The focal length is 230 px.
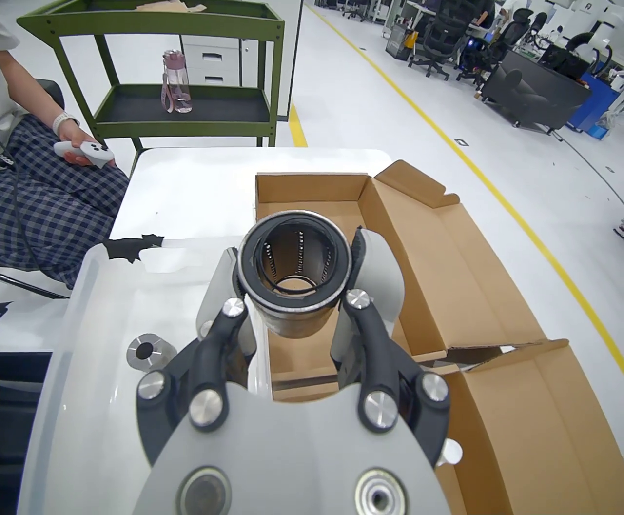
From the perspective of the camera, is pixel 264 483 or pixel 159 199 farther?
pixel 159 199

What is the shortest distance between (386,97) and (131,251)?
3.030 metres

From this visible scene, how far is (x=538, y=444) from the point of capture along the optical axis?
0.245 metres

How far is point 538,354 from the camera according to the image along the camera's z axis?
0.336 meters

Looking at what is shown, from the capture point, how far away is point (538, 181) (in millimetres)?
2038

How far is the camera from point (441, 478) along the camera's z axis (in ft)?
0.809

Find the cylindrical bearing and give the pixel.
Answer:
(294, 272)

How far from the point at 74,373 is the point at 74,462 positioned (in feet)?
0.359

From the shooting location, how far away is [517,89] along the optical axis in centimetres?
269.9

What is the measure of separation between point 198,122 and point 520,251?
6.201ft

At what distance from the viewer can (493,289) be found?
42.1cm

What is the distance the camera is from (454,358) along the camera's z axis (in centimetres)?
26.5

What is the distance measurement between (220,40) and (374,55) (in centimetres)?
316.0

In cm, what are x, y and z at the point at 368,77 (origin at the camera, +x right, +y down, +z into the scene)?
(81.3, -217.2, 285.0)

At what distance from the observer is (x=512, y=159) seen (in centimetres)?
220.9

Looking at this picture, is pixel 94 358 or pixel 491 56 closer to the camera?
pixel 94 358

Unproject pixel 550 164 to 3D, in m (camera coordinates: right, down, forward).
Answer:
(2.758, -0.941, 2.365)

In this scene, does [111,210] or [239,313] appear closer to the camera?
[239,313]
